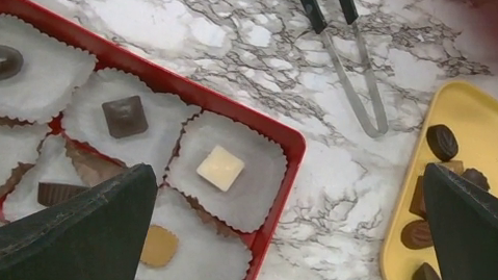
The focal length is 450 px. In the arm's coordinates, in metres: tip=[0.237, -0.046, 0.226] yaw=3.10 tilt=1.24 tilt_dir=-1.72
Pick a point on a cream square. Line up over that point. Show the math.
Cream square: at (221, 168)
Spot straight below the gripper: (208, 233)
Error right in the image ≈ 0.004 m
Error up in the image ≈ 0.047 m
Image right, in the arm's axes = (cos(yaw), sin(yaw)) = (cos(3.10), sin(3.10)) = (-0.999, 0.042)
Image up, in the arm's axes = (-sin(yaw), cos(yaw)) = (-0.042, -0.999)
Move = error right × image right + error up × image up = 0.004 × (-0.999, 0.042) + 0.047 × (-0.042, -0.999) = (-0.006, -0.047) m
Goal = tip + move = (0.237, -0.046) + (-0.006, -0.047) = (0.231, -0.093) m
Distance to move = √((-0.006)² + (-0.047)²) = 0.047 m
Lined up before the move (within 0.02 m)? 0.047 ≥ 0.02, so no
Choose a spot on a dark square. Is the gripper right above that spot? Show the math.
Dark square: at (124, 115)
Spot straight below the gripper: (208, 233)
Error right in the image ≈ -0.068 m
Error up in the image ≈ 0.080 m
Image right, in the arm's axes = (cos(yaw), sin(yaw)) = (cos(3.10), sin(3.10)) = (-0.999, 0.042)
Image up, in the arm's axes = (-sin(yaw), cos(yaw)) = (-0.042, -0.999)
Move = error right × image right + error up × image up = -0.068 × (-0.999, 0.042) + 0.080 × (-0.042, -0.999) = (0.065, -0.083) m
Goal = tip + move = (0.237, -0.046) + (0.065, -0.083) = (0.302, -0.129) m
Distance to move = √(0.065² + (-0.083)²) = 0.105 m
Lined up (within 0.02 m)? 0.105 ≥ 0.02, so no
